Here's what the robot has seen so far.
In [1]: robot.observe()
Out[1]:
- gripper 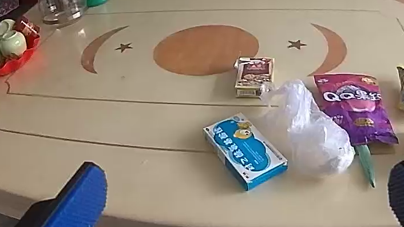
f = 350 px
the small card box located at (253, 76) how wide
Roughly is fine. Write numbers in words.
six centimetres

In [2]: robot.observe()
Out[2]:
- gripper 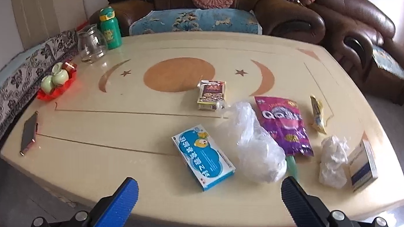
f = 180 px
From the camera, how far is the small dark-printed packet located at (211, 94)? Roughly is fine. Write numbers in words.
thirty-nine centimetres

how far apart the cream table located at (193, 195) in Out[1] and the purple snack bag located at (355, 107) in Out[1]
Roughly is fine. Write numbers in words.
twenty-five centimetres

